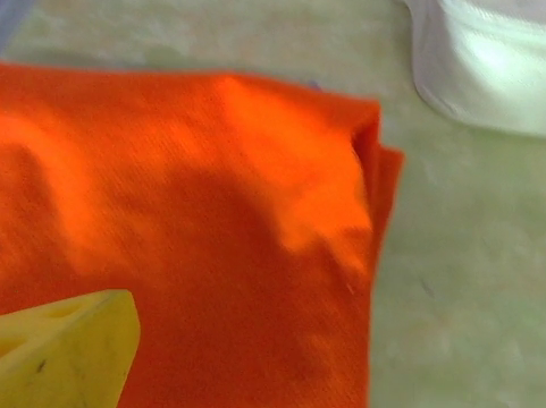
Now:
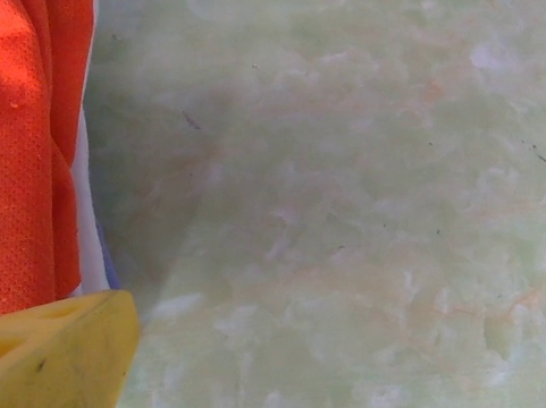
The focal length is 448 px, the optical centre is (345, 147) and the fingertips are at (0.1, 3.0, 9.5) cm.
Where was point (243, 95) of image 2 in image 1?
[472, 267]
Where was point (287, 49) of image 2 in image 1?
[513, 226]
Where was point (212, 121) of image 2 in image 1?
[444, 290]
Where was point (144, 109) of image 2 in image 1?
[386, 268]
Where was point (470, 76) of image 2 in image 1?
out of view
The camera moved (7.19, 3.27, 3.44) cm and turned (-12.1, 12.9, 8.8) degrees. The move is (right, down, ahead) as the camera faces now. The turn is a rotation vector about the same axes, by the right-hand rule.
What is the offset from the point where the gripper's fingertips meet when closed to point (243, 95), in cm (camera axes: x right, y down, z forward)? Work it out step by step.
Match in image 1: (472, 267)
Lens distortion: small
Without the rotation = (472, 267) rotated by (12.1, -12.9, -8.8) degrees = (374, 155)
Shift in x = 374 - 243 = 131 px
Pixels from centre = 374 - 345 = 29 px
Depth = (focal length * move right - pixels from centre * move ahead) / shift = (448 * 7.19 - 29 * 3.44) / 131 = (3221.12 - 99.76) / 131 = 3121.36 / 131 = 23.8 cm
Right of the camera = (x - centre x) * depth / focal length = (243 - 345) * 23.8 / 448 = -5.4 cm
Down from the camera = (y - centre y) * depth / focal length = (95 - 147) * 23.8 / 448 = -2.8 cm
Offset = (right, down, depth) - fingertips = (-5.4, -2.8, 23.8) - (0.1, 3.0, 9.5) = (-5.5, -5.8, 14.3) cm
Between the fingers? no
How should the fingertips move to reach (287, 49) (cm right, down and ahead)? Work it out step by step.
Match in image 1: (513, 226)
Lens distortion: small
Without the rotation = (513, 226) rotated by (12.1, -12.9, -8.8) degrees = (407, 111)
Shift in x = 407 - 287 = 120 px
Pixels from centre = 407 - 345 = 62 px
Depth = (focal length * move right - pixels from centre * move ahead) / shift = (448 * 7.19 - 62 * 3.44) / 120 = (3221.12 - 213.28) / 120 = 3007.84 / 120 = 25.1 cm
Right of the camera = (x - centre x) * depth / focal length = (287 - 345) * 25.1 / 448 = -3.2 cm
Down from the camera = (y - centre y) * depth / focal length = (49 - 147) * 25.1 / 448 = -5.5 cm
Offset = (right, down, depth) - fingertips = (-3.2, -5.5, 25.1) - (0.1, 3.0, 9.5) = (-3.3, -8.5, 15.6) cm
Between the fingers? no
